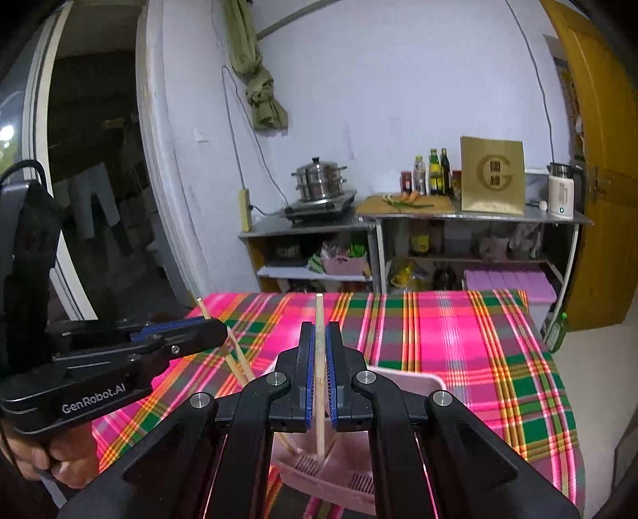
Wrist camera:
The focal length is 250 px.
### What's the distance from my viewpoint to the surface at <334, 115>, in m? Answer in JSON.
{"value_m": 1.25}

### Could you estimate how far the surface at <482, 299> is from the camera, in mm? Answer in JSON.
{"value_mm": 412}

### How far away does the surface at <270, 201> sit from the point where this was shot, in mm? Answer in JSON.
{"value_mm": 1494}

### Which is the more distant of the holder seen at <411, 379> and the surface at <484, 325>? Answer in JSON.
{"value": "surface at <484, 325>"}

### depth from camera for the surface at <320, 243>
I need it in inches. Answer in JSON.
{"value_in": 52}

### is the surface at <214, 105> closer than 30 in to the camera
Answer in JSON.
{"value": false}

